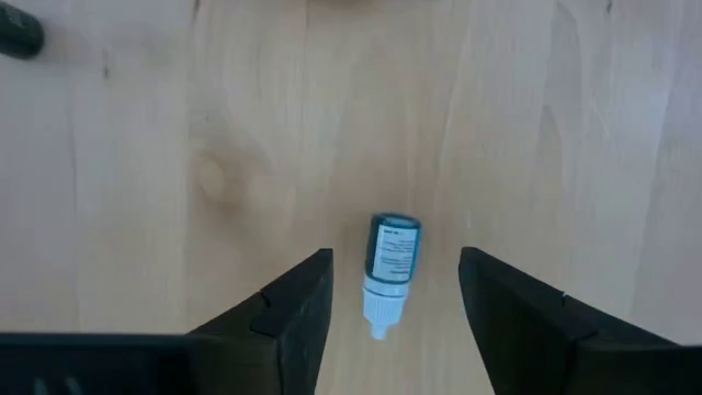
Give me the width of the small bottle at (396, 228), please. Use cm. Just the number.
1.7

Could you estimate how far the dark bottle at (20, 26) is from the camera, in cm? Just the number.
13.3

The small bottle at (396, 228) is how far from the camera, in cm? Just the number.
12.9

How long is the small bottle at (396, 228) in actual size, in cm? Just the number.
5.2

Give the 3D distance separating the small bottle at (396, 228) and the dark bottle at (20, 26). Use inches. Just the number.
6.3

